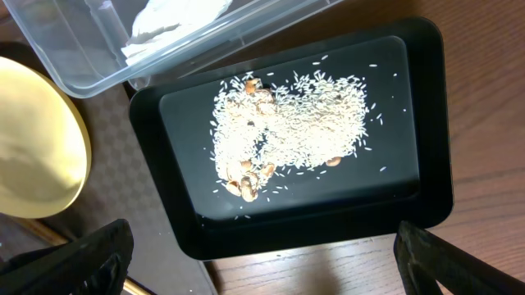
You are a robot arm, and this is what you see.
Which side edge of the image is the yellow plate at (44, 139) close to, left or right? left
Suppose the arm on whichever side of the frame is closer handles the black tray at (350, 205). Is that the right-side arm? yes
Which side should I shove the black tray at (350, 205) from, right or left, so it slides out of the frame across the closer side edge? left
